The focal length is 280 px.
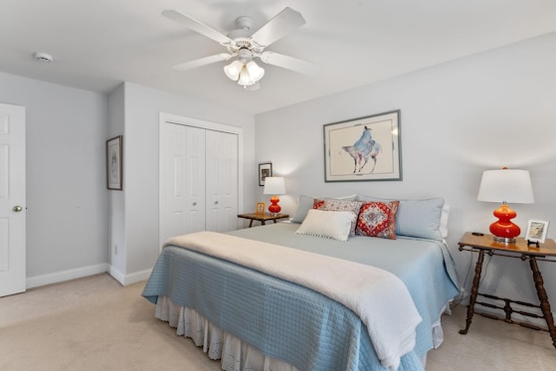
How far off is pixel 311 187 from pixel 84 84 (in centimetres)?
309

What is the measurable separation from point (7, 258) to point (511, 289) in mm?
4894

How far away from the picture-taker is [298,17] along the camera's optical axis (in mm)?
1496

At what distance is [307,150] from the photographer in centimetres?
394

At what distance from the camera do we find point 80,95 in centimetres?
352

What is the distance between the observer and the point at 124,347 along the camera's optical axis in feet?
6.65

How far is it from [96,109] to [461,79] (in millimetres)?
4228

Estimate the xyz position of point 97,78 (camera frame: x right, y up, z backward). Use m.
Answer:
(-2.01, 1.20, -3.13)

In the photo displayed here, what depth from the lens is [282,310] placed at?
1496 mm

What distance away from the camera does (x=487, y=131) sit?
249cm

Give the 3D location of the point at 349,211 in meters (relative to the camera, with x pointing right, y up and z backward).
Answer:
(0.70, -0.25, -2.73)

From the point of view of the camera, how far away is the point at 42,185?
10.8 feet

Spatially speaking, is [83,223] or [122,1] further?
[83,223]

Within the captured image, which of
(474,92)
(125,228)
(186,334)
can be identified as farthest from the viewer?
(125,228)

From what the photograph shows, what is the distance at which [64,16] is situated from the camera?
77.8 inches

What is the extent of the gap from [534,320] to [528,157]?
4.41 feet

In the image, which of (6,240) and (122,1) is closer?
(122,1)

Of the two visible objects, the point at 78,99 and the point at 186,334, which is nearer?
the point at 186,334

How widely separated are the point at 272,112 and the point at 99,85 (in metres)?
2.30

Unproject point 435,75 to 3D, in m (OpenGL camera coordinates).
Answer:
(1.59, 1.11, -2.78)

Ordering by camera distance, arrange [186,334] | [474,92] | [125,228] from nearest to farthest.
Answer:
[186,334] < [474,92] < [125,228]

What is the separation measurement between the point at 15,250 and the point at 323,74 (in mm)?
3781

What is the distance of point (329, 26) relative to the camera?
2077mm
